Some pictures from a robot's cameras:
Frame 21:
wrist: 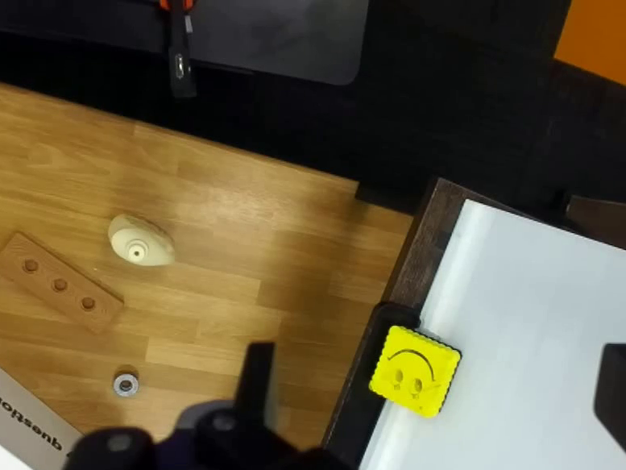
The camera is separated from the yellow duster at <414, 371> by 413 millimetres.
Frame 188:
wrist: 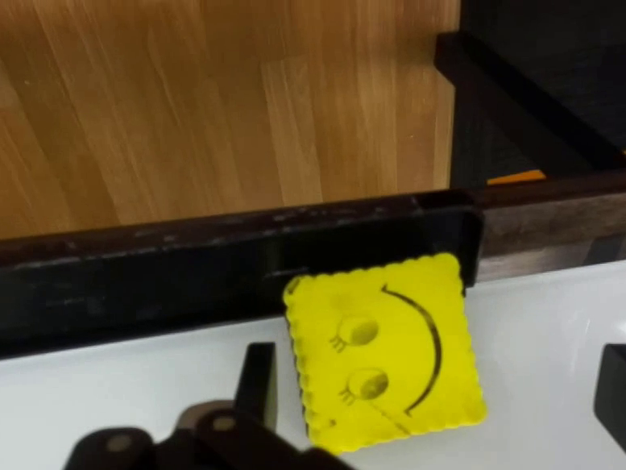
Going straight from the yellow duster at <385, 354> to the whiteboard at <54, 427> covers 102 millimetres.
